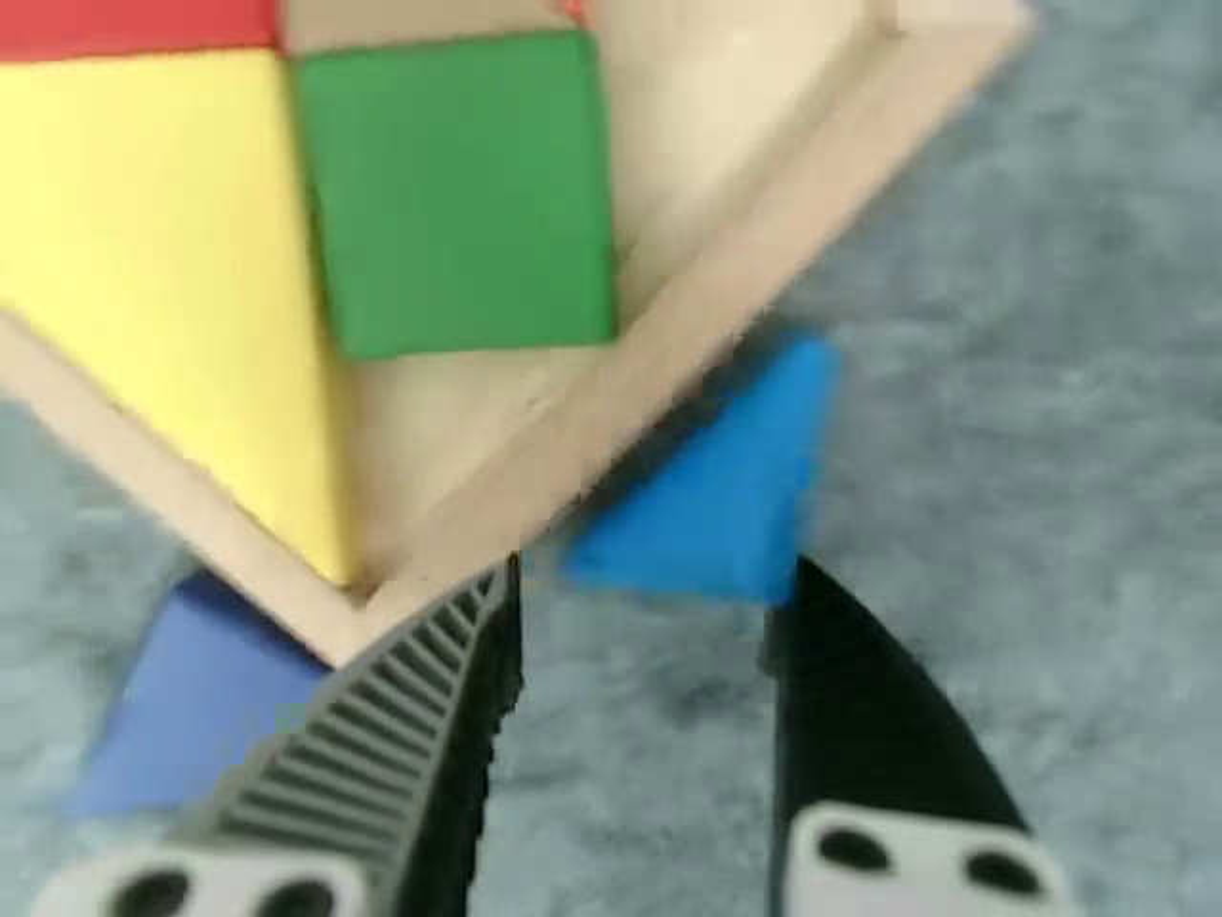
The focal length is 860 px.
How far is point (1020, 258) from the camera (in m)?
0.113
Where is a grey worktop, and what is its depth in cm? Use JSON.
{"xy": [1032, 383], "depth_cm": 11.7}
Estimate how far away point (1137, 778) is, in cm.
13.3
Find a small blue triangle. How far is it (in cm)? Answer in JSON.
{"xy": [716, 488], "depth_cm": 11.3}
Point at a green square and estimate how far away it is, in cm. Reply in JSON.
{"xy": [461, 191], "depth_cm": 10.5}
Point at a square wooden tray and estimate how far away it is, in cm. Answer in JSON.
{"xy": [764, 287], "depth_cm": 10.9}
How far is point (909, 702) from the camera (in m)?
0.093
